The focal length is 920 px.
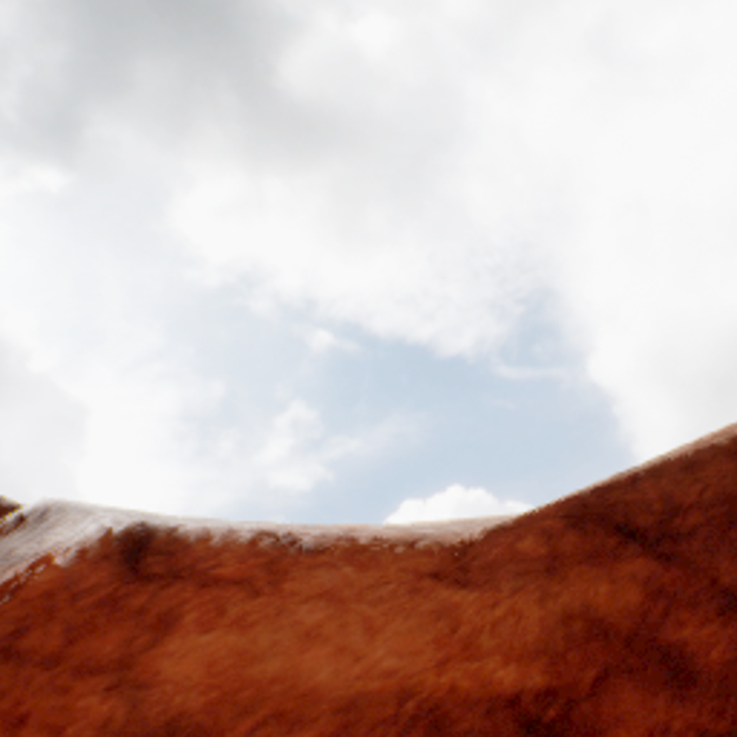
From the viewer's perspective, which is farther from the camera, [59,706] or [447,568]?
[447,568]

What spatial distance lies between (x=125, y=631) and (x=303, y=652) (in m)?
0.67

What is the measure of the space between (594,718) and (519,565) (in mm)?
786

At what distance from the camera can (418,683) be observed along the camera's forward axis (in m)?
3.16

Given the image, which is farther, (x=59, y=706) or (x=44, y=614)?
(x=44, y=614)

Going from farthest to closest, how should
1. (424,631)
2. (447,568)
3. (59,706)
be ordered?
(447,568)
(424,631)
(59,706)

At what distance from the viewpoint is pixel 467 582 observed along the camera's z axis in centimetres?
362

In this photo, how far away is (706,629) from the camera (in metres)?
3.31

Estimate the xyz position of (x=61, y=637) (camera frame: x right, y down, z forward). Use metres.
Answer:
(-1.09, 1.01, 3.44)

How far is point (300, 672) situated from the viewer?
3210 millimetres

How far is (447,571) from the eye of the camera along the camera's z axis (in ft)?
12.2

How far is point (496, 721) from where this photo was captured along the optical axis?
3.00 metres

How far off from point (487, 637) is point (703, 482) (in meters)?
1.16

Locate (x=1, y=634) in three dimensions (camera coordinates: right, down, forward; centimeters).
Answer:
(-131, 100, 346)

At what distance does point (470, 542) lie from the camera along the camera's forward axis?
155 inches

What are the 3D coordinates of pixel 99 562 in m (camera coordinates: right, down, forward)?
(-1.07, 0.82, 3.83)

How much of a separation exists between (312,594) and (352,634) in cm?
30

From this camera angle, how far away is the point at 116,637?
343cm

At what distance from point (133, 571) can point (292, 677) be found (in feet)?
3.05

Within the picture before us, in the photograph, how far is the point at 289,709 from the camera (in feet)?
9.97

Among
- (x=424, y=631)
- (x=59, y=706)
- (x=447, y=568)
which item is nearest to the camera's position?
(x=59, y=706)

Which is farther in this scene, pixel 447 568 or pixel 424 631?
pixel 447 568

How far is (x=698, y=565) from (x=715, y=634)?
30 centimetres
